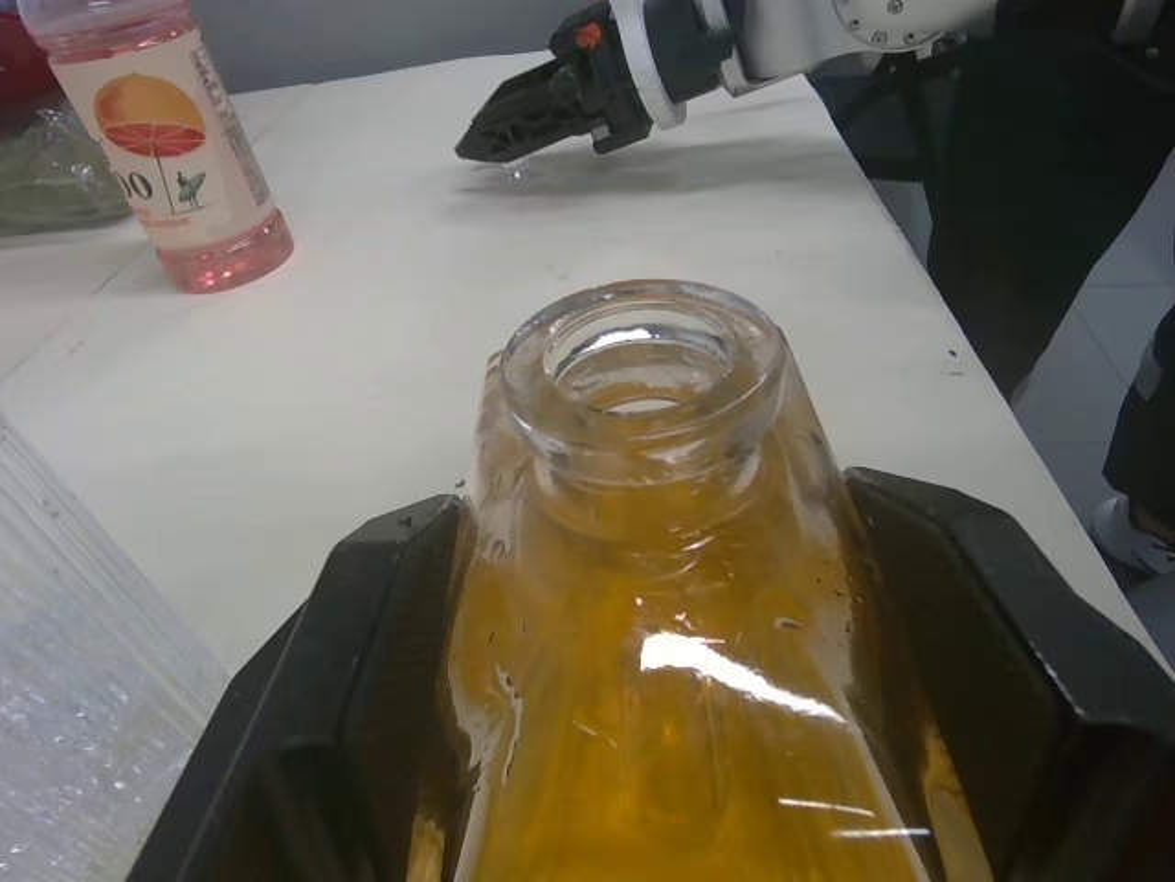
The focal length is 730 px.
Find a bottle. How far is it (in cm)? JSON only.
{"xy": [133, 65], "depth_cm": 29.1}
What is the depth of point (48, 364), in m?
0.324
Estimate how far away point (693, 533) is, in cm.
8.2
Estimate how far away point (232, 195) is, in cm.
33.1
